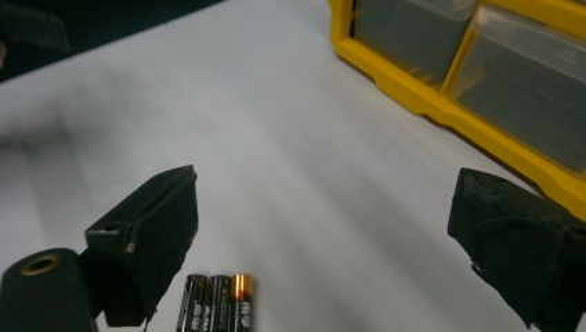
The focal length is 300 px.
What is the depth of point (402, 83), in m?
0.278
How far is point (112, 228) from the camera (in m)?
0.061
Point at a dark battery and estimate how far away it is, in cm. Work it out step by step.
Position in the image: (216, 309)
Opposite edges: (205, 302), (229, 304)
Apparent span = √((229 − 205)² + (304 − 302)²) = 24 px
Physical span ≈ 1.5 cm
Depth = focal length × physical span / apparent span = 300 × 1.5 / 24 = 18.8 cm
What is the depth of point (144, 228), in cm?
6.5
